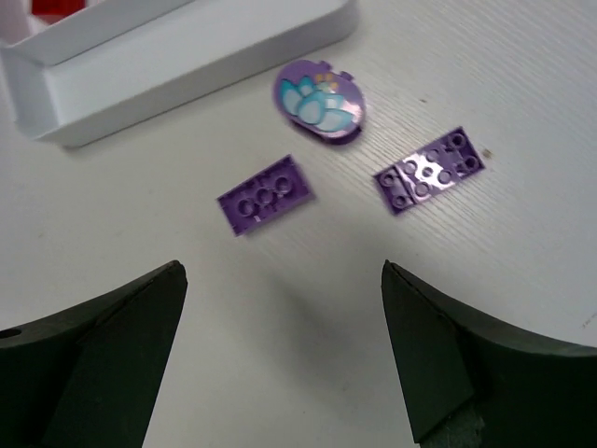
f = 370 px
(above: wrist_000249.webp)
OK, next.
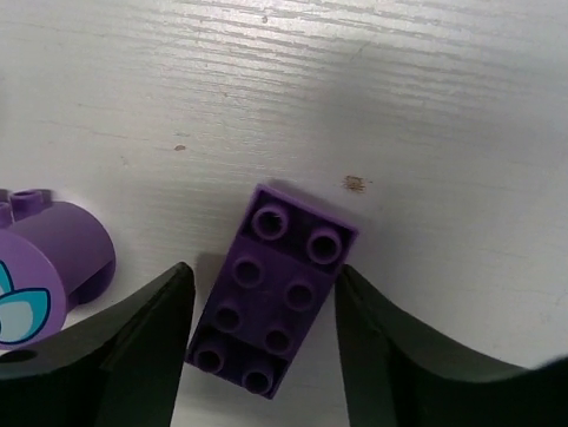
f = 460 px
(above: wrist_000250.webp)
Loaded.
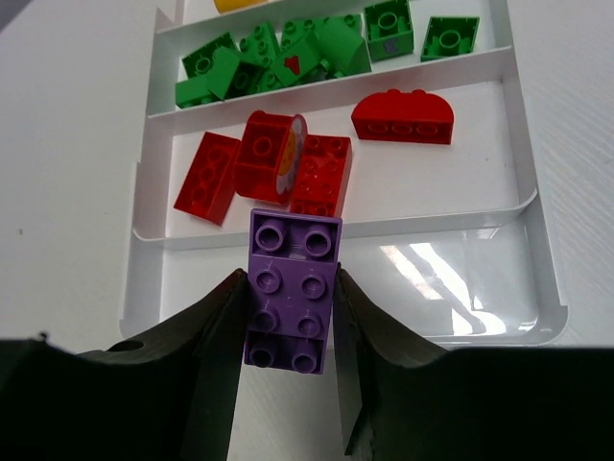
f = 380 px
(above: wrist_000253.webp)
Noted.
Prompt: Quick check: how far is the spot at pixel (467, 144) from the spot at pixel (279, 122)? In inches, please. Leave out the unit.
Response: 5.0

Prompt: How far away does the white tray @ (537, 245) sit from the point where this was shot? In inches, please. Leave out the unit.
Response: 8.2

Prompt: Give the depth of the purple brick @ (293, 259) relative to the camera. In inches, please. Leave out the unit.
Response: 5.2

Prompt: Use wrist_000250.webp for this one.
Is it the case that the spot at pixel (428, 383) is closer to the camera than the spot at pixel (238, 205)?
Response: Yes

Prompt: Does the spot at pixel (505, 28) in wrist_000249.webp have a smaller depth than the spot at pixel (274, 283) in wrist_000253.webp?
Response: No

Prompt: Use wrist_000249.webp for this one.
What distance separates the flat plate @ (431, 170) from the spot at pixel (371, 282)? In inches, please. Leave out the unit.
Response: 3.5

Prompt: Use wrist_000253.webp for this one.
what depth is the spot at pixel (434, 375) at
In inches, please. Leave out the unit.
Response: 1.6

